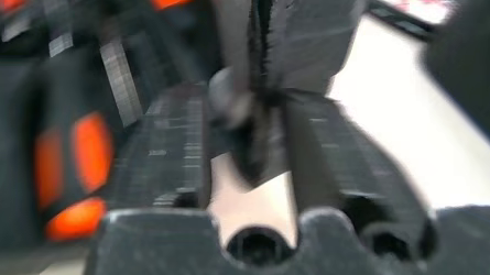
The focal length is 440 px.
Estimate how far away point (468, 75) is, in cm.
34.8
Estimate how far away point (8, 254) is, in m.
0.119
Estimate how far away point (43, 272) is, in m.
0.141
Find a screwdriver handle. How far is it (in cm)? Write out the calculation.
Position in the image: (75, 142)
Opposite edges: (35, 144), (111, 144)
Apparent size = 111 - 35 = 76 px
True size: about 2.7 cm
Distance from the camera = focal length * true size / apparent size = 440 * 2.7 / 76 = 15.6 cm
